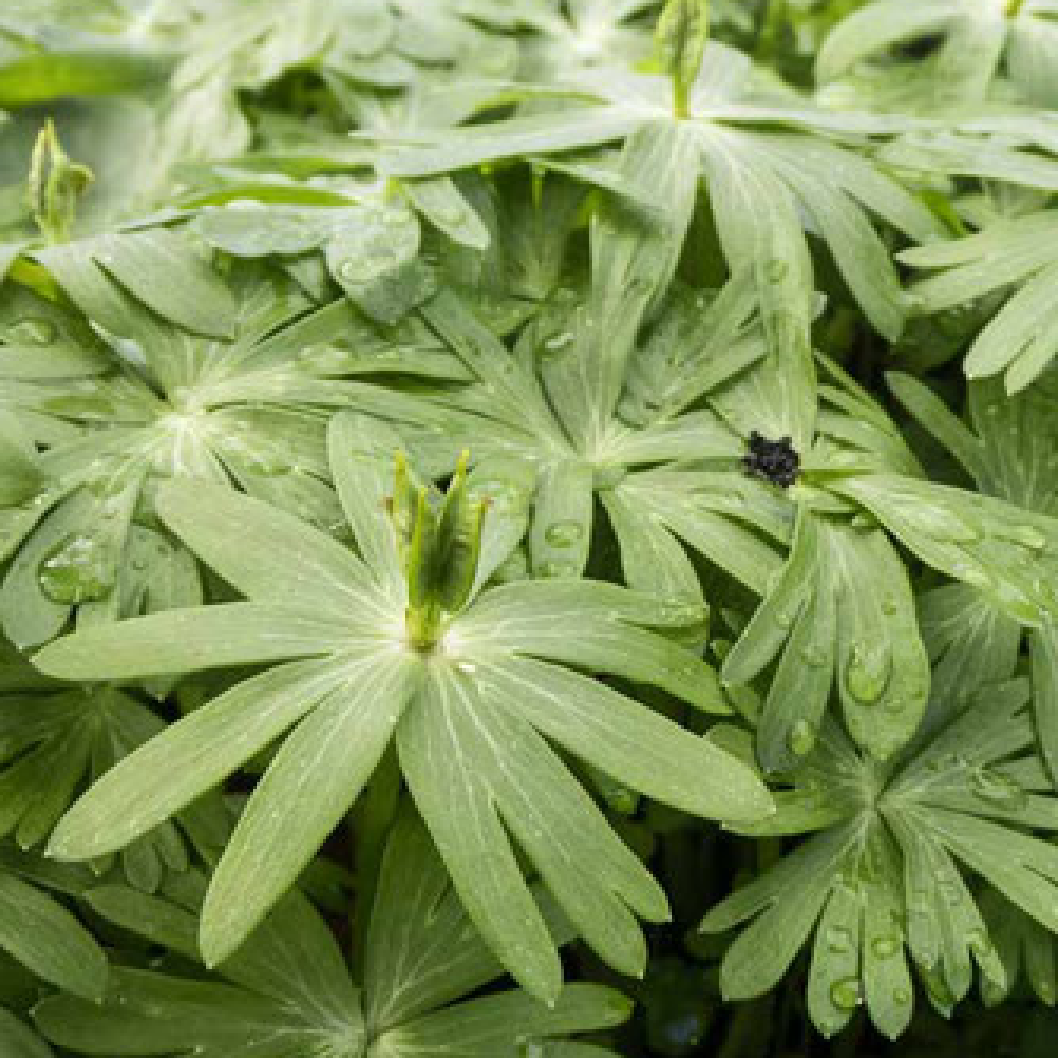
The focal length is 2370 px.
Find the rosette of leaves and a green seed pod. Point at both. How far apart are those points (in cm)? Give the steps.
Rosette of leaves: pixel (410, 695), depth ≈ 22.4 cm
Green seed pod: pixel (435, 546), depth ≈ 22.2 cm
Difference across the image ≈ 1.4 cm
Depth difference = 22.4 - 22.2 = 0.2 cm
Straight-line distance = sqrt(difference across the image^2 + depth difference^2) = sqrt(1.4^2 + 0.2^2) = 1.4 cm
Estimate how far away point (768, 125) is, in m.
0.283
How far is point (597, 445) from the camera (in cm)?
26.0
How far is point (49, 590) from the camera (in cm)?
23.6
